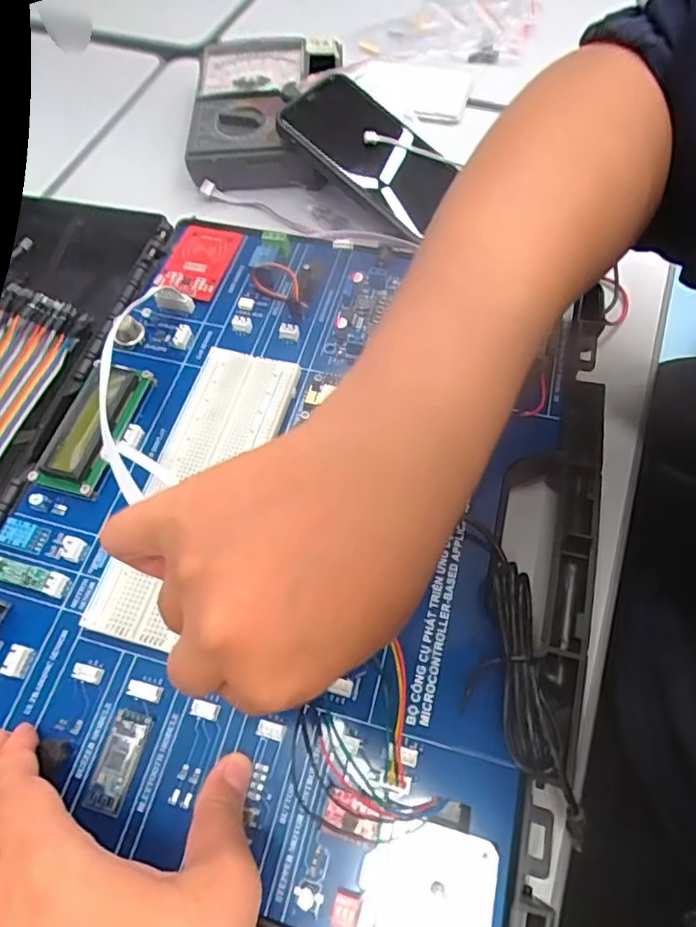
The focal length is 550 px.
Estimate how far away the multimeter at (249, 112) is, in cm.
46.6
